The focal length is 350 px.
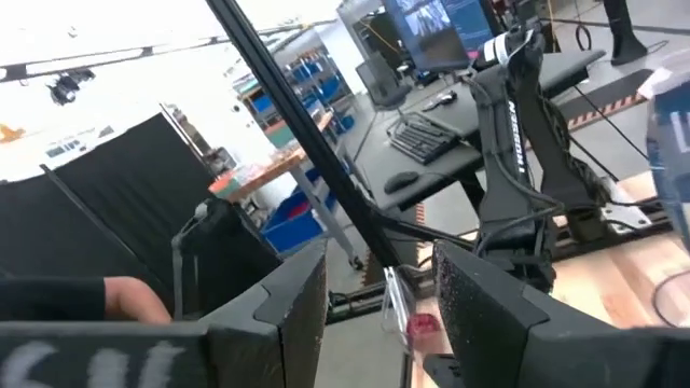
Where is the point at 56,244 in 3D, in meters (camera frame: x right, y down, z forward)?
(-1.739, 0.277, 2.034)

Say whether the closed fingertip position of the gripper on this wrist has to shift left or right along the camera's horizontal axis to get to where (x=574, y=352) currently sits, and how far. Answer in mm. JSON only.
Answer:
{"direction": "right", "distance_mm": 22}

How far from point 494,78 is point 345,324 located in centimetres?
67.0

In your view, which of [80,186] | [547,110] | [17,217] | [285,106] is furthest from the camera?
[80,186]

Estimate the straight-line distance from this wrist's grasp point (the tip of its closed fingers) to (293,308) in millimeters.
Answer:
47

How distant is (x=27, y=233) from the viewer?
192.1 cm

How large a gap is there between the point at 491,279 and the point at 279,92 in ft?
1.867

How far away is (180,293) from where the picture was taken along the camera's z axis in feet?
2.061

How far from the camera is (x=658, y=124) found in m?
0.369

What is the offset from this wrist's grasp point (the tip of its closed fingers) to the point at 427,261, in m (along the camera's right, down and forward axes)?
(0.158, 0.126, 0.674)

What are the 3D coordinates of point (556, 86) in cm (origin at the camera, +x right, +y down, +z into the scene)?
(66.3, -35.7, 112.5)

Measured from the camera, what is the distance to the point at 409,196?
1.146m

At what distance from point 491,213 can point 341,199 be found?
0.318m

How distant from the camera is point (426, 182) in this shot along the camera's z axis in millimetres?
1172

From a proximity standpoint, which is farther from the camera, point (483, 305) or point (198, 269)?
point (198, 269)

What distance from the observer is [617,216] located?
61.8 centimetres

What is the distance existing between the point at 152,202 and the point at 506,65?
8.889 ft

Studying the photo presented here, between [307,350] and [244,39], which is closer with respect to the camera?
[307,350]

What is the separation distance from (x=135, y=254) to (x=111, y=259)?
15.3 centimetres

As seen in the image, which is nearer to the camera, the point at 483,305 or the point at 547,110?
the point at 483,305

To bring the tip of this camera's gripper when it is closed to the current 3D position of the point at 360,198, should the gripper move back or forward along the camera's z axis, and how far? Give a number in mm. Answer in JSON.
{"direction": "forward", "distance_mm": 568}

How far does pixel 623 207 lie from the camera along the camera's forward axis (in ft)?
2.046

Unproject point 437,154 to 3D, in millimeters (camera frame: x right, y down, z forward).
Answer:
(318, -158, 1308)

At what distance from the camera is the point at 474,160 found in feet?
3.734

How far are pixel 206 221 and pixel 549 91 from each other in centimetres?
110.0

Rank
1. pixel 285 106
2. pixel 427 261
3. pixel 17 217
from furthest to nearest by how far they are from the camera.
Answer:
pixel 17 217 → pixel 427 261 → pixel 285 106

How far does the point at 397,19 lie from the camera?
1459mm
